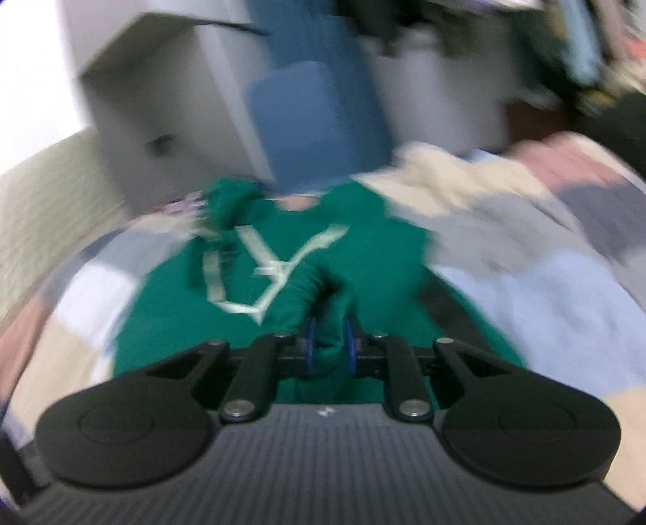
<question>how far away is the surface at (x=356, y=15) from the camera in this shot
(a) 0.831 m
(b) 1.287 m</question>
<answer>(b)</answer>
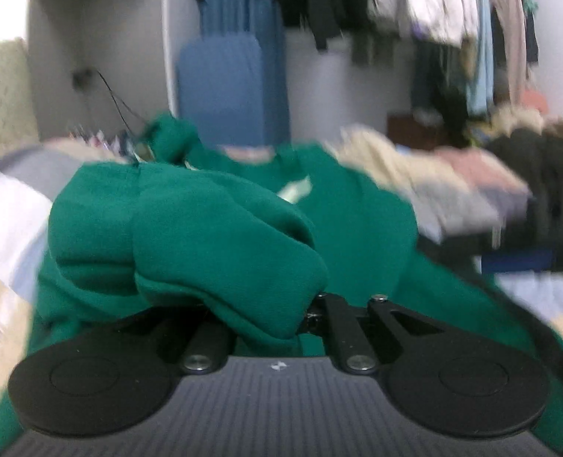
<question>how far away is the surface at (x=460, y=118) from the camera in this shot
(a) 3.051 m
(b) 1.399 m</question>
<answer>(b)</answer>
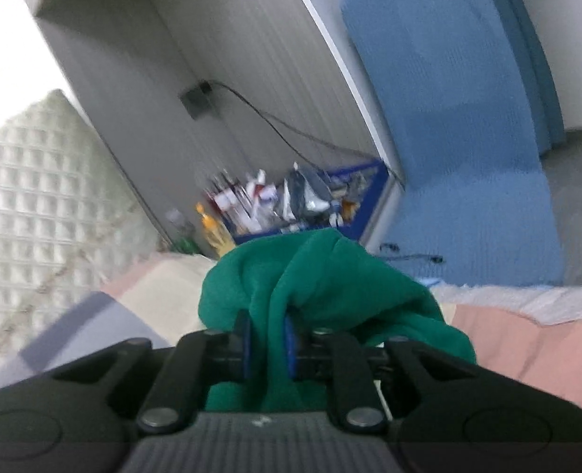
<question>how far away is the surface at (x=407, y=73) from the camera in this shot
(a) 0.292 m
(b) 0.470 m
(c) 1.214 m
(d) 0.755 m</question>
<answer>(d)</answer>
